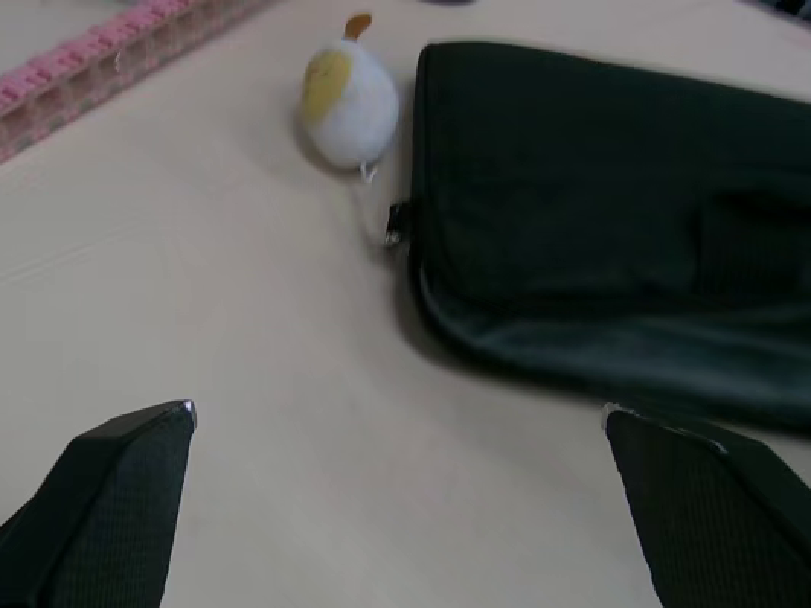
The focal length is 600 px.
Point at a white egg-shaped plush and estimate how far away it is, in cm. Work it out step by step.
Position in the image: (349, 99)
Edge pixels: (327, 46), (371, 162)
Span in pixels = sqrt((371 - 327)^2 + (162 - 46)^2) = 124 px
Physical span ≈ 7.5 cm
Depth = focal length * physical span / span in pixels = 600 * 7.5 / 124 = 36.3 cm
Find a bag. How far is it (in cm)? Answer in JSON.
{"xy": [557, 227], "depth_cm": 29.4}
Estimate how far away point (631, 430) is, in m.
0.095
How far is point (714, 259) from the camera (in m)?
0.274
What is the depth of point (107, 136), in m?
0.374
